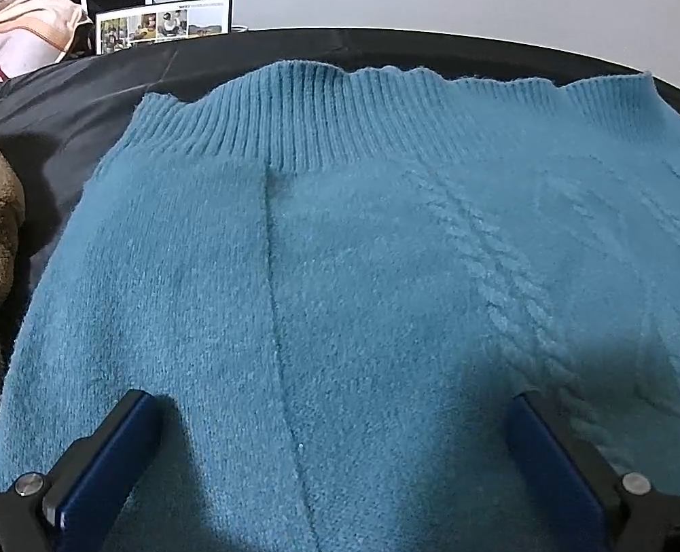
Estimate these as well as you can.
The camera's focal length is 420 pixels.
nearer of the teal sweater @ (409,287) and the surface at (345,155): The teal sweater @ (409,287)
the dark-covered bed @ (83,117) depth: 10 inches
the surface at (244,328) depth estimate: 5 inches
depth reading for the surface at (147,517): 3 inches
